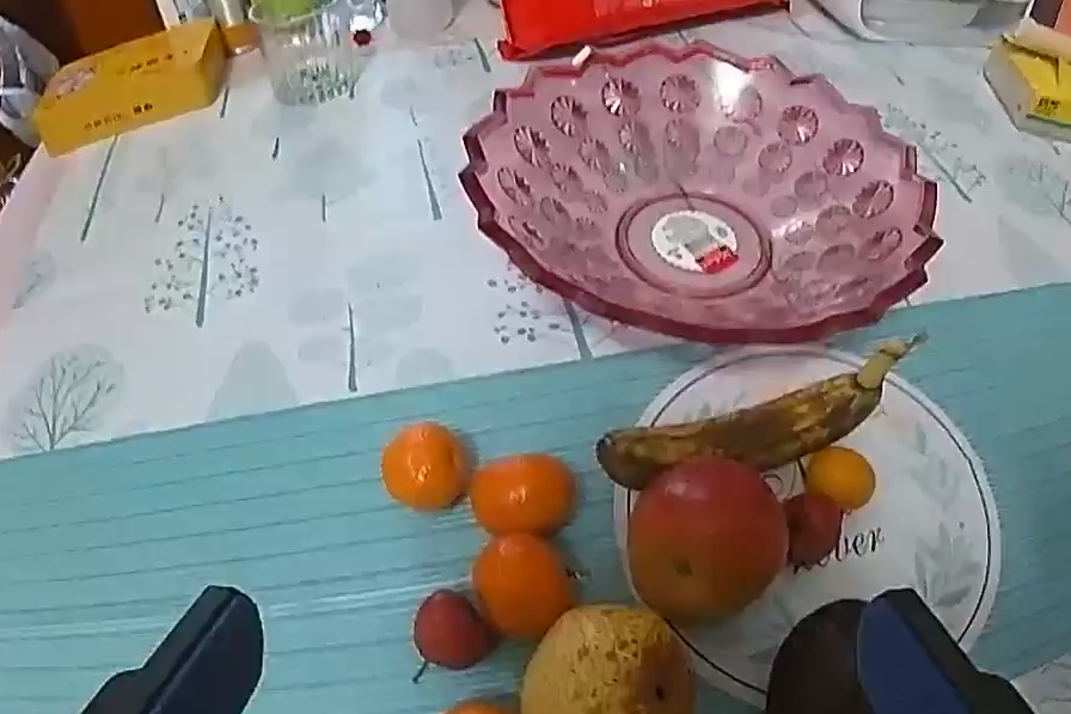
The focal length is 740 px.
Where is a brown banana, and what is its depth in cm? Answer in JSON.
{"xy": [784, 428], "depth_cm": 32.8}
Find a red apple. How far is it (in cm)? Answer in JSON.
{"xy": [705, 526], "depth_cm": 27.7}
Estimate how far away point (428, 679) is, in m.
0.300
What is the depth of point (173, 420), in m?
0.381
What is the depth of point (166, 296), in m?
0.439
